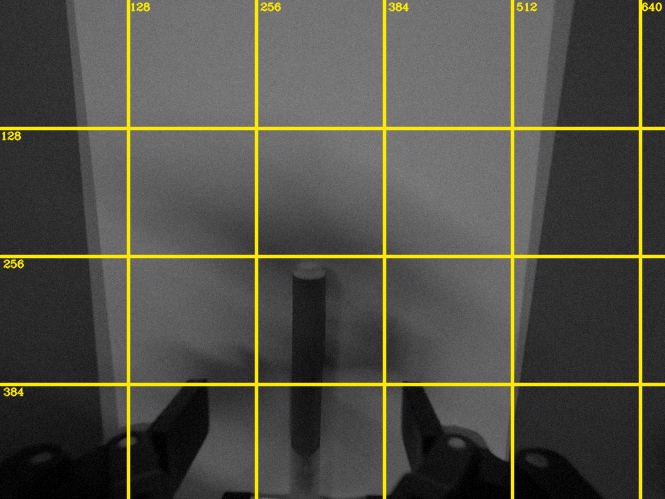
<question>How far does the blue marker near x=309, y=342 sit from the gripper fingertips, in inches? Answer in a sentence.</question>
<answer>Right now, the blue marker near x=309, y=342 is 1.2 inches from the gripper tips.</answer>
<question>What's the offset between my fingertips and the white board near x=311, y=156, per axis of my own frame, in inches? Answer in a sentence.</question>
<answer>Along the gripper's own axes, the white board near x=311, y=156 is offset from the fingertips by 0.0 inches to the right, 4.0 inches up and 1.4 inches forward.</answer>
